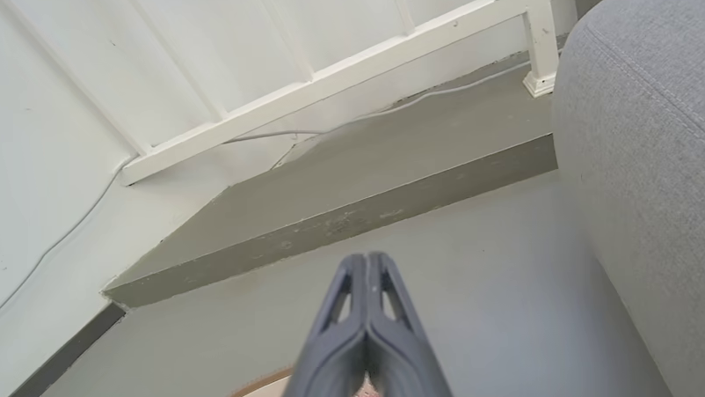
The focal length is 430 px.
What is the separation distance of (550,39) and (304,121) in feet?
1.767

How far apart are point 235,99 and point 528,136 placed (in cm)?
65.9

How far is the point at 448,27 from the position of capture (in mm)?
711

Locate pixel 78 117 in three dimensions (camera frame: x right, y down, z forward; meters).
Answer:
(-0.524, -0.155, 0.823)

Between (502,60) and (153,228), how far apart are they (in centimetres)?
84.2

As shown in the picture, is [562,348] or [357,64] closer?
[562,348]

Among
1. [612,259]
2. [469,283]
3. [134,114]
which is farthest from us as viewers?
[134,114]

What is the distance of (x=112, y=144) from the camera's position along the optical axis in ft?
2.861

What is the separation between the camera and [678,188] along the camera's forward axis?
0.830 feet

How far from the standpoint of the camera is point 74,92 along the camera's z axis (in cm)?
81.3

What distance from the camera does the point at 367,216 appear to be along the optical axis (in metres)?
0.778

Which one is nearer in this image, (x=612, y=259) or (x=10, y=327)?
(x=612, y=259)

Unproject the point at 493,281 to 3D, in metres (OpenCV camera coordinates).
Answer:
(0.199, 0.117, 0.601)

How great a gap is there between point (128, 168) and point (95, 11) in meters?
0.295

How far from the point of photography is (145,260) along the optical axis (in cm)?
94.3

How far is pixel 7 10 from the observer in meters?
0.726

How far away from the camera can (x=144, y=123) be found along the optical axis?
887mm

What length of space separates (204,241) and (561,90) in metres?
0.718

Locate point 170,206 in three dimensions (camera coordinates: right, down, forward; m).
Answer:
(-0.413, 0.018, 0.977)

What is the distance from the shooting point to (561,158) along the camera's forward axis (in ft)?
1.606

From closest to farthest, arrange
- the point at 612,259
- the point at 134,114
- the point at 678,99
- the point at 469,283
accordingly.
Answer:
1. the point at 678,99
2. the point at 612,259
3. the point at 469,283
4. the point at 134,114

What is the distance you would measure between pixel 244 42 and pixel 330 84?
0.318 metres

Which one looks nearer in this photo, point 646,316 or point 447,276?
point 646,316
